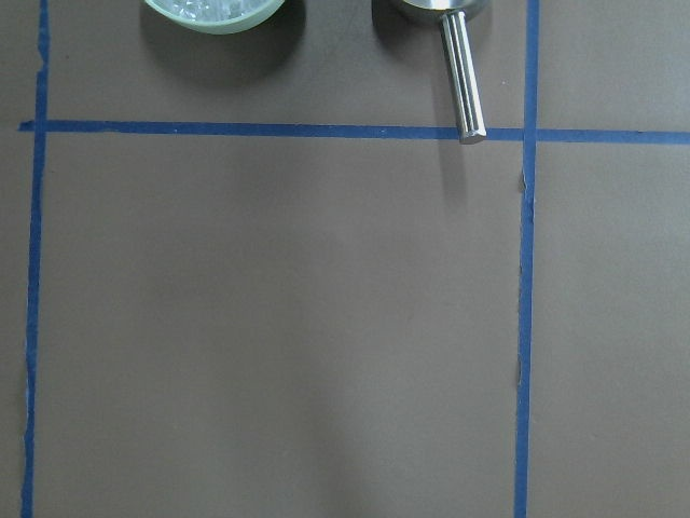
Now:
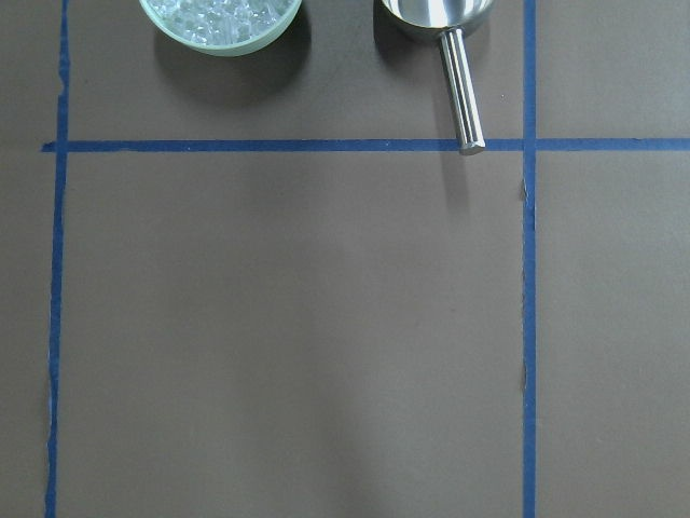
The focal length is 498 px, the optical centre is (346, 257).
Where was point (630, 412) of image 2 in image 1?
[624, 410]
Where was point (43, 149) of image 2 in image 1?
[21, 128]
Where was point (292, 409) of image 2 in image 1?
[281, 403]
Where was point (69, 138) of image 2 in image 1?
[48, 117]
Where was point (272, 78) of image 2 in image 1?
[264, 58]
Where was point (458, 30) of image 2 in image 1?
[461, 13]
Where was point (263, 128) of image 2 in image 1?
[254, 111]
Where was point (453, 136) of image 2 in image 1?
[452, 124]
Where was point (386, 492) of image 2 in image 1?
[376, 489]
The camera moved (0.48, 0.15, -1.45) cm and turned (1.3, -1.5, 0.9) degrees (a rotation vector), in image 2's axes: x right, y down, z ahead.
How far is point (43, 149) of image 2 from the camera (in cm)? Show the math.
In image 1: (21, 128)
Lens distortion: small
Corrected for the turn = (21, 128) rotated by (-1.3, 1.5, -0.9) degrees = (39, 147)
Shift in x = 39 - 43 = -4 px, too small to triangulate
Depth ≈ 43.4 cm
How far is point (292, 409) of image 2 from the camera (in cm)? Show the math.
In image 1: (281, 403)
Lens distortion: small
Corrected for the turn = (281, 403) rotated by (-1.3, 1.5, -0.9) degrees = (296, 416)
Shift in y = 416 - 409 = 7 px, too small to triangulate
Depth ≈ 41.8 cm
